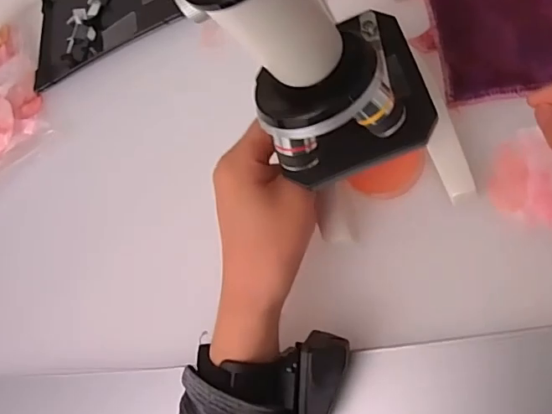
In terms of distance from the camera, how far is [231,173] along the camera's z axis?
11.66 inches

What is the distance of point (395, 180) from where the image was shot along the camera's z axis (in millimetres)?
356

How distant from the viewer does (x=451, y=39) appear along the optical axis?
345 millimetres

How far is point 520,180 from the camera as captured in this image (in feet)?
1.039

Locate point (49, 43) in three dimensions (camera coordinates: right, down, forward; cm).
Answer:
(-26.1, -18.7, 52.3)

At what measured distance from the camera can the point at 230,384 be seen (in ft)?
0.960

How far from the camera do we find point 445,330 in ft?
1.021

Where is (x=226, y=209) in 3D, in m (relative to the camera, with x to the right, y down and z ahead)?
(-0.029, 0.001, 0.299)

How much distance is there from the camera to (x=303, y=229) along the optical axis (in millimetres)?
297

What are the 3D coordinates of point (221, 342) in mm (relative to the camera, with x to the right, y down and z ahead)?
(-34, 80, 303)

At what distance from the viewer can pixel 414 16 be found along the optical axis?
370mm

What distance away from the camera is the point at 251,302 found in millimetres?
289
